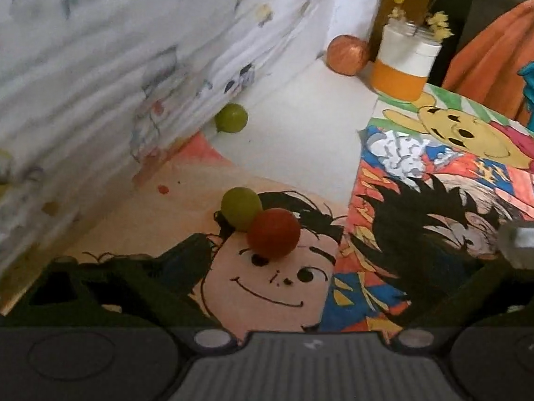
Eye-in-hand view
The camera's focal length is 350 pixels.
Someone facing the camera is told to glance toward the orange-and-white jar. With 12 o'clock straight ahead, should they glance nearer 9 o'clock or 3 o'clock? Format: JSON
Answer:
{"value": "9 o'clock"}
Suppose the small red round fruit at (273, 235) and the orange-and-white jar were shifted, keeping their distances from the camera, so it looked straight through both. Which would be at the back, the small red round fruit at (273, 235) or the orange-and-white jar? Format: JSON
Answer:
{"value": "the orange-and-white jar"}
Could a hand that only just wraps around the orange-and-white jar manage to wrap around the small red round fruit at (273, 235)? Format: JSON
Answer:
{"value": "yes"}
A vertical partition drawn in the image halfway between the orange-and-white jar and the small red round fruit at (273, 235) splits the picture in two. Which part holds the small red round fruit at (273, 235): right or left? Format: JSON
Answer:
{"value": "left"}
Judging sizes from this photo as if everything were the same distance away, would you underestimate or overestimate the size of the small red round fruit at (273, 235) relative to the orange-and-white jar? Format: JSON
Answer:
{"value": "overestimate"}
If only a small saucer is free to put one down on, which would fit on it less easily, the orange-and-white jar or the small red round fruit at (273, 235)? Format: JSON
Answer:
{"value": "the orange-and-white jar"}
